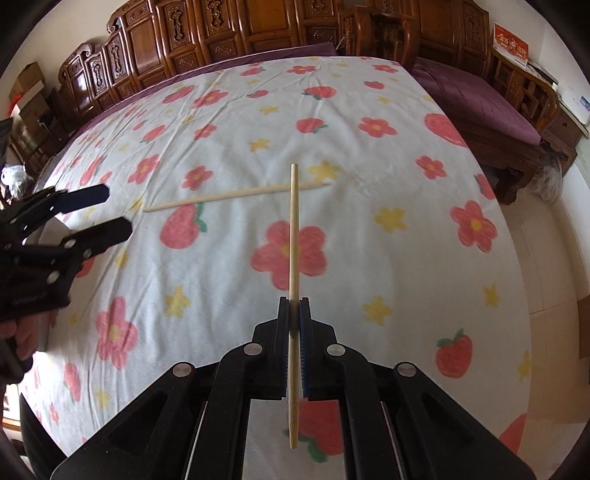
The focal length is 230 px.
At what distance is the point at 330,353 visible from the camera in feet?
0.252

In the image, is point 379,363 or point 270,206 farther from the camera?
point 270,206

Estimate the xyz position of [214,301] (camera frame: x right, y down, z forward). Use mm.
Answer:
(-59, 39, 159)

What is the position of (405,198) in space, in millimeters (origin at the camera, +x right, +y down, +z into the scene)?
(98, -45, 180)

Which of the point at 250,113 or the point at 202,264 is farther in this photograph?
the point at 250,113

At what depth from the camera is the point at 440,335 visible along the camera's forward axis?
0.418 ft

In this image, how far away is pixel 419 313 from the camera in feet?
0.451

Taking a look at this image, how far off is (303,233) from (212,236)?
76mm

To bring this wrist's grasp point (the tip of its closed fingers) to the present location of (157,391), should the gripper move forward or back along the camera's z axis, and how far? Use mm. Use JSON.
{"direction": "back", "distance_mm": 77}

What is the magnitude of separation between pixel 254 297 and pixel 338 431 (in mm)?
111

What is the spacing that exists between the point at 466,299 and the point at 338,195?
0.453 ft

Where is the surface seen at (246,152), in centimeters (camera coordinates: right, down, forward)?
(-5.1, -10.5, 22.8)

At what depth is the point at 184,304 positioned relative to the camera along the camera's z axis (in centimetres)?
16.0

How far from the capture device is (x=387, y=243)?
16.3 cm

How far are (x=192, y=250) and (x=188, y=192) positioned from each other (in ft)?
0.234

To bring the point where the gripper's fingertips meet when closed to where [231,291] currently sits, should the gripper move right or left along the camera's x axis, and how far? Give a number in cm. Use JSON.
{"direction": "left", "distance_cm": 4.7}

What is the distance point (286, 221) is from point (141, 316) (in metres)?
0.152

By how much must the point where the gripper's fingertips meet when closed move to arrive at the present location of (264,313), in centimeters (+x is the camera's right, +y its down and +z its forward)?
(-2.1, 0.7, 2.2)

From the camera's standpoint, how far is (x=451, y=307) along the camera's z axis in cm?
13.5

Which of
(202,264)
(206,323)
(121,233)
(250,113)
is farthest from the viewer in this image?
(250,113)

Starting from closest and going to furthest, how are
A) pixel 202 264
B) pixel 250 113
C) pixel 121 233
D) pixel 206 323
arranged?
pixel 121 233, pixel 206 323, pixel 202 264, pixel 250 113

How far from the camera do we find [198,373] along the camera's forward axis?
68 millimetres

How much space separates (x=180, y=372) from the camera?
0.063 m

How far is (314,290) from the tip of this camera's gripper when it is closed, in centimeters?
3.0

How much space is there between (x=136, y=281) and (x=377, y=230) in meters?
0.217

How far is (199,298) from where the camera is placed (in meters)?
0.161

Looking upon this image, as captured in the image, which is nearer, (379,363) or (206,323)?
(379,363)
